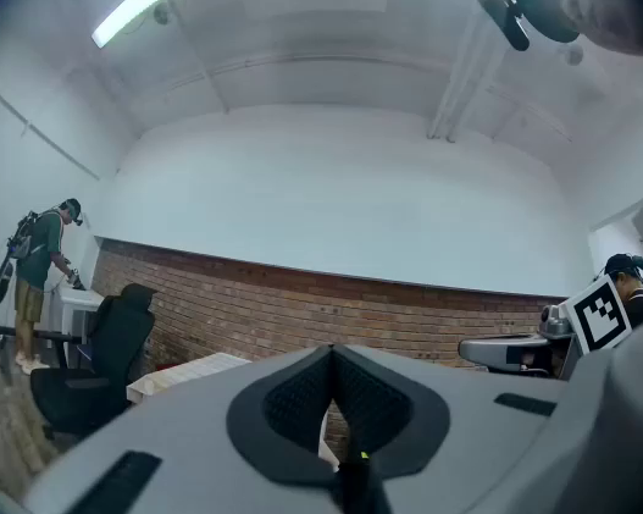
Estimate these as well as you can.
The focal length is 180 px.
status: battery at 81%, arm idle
[request] What is the Euclidean distance between the table seen at (183, 376) and pixel (304, 178) (inches)? Answer in JSON.
[reply] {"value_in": 56.0}
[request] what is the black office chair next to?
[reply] it's next to the white table where the person on the left is standing.
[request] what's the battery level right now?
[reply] the battery is at 81%.
[request] is the table seen at (183, 376) further away than 61 inches from cam
Answer in JSON.
[reply] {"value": false}
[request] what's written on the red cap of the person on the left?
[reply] the cap isn't red, it's dark
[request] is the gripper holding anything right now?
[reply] no, it looks empty
[request] Less than 20 inches from the camera: is that where pixel (221, 235) is? Answer in JSON.
[reply] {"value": false}
